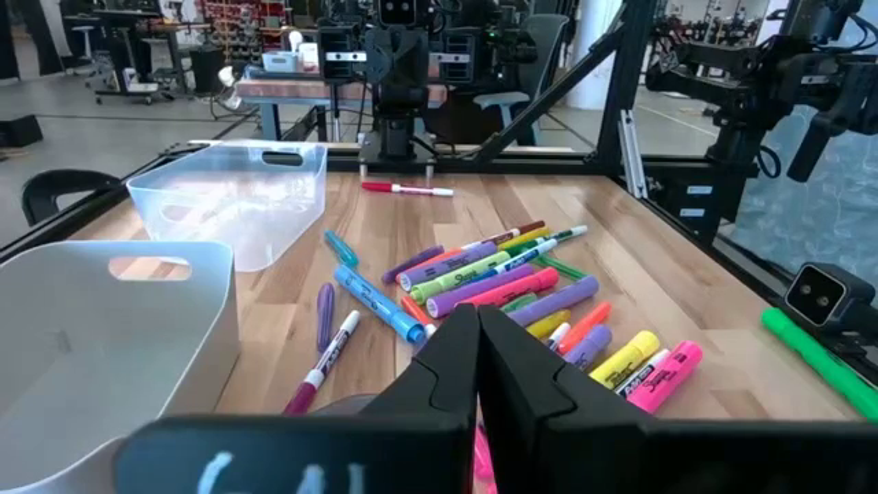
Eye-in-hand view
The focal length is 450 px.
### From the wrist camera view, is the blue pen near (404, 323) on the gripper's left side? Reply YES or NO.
YES

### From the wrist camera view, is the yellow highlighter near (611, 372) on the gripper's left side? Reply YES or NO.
NO

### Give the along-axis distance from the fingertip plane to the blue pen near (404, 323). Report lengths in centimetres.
Looks like 21.4 centimetres.

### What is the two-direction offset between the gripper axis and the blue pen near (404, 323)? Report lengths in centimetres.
Move the gripper 4.1 centimetres left and 11.8 centimetres down.

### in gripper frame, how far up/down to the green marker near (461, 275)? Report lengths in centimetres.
The gripper should go 10.9 centimetres down.

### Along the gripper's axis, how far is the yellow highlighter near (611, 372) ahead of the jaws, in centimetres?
16.7 centimetres ahead.

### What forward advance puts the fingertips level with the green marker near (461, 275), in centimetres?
The green marker near (461, 275) is 29.0 centimetres ahead.

